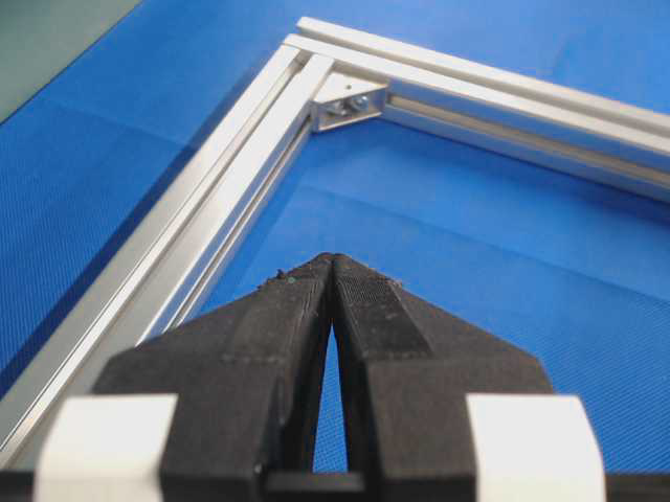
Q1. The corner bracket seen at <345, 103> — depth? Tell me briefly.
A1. Approximately 13.1 inches.

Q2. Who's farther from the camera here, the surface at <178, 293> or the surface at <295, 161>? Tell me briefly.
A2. The surface at <295, 161>, it's more distant.

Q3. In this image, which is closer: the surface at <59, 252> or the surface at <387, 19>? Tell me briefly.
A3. the surface at <59, 252>

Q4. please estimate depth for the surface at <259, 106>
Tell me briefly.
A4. Somewhere near 12.4 inches.

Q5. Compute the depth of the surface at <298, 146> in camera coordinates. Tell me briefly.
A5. I'd estimate 12.8 inches.

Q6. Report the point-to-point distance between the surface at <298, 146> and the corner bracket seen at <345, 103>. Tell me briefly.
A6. Around 1.3 inches, point to point.

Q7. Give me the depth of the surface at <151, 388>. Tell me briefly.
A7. That's 2.9 inches.

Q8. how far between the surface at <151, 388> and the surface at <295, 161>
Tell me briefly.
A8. approx 10.2 inches

